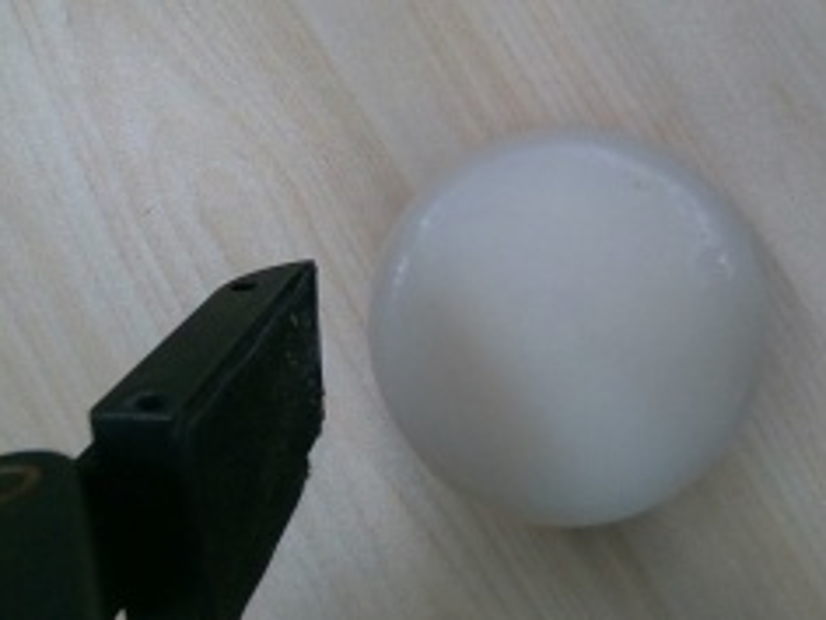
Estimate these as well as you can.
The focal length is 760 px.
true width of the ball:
6 centimeters
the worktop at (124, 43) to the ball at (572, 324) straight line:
11 centimeters
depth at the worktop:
16 centimeters
